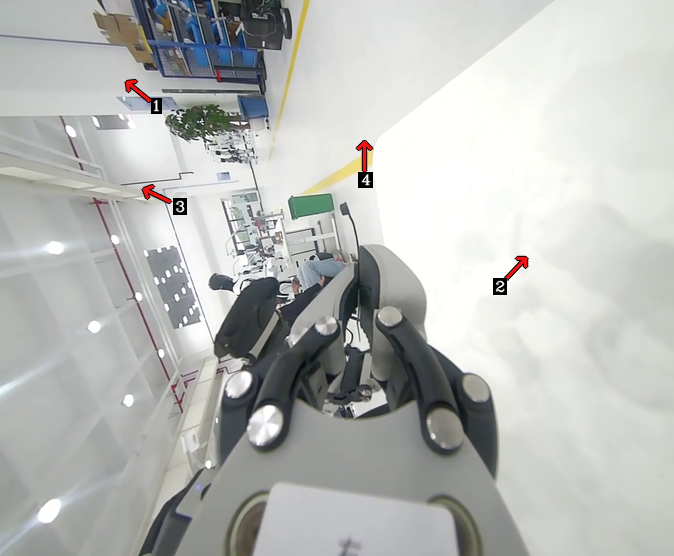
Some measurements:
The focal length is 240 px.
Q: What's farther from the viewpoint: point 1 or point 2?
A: That's point 1.
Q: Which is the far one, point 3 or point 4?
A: Point 3 sits farther back.
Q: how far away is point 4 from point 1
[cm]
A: Straight line: 422 cm.
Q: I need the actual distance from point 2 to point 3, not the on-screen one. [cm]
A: roughly 715 cm
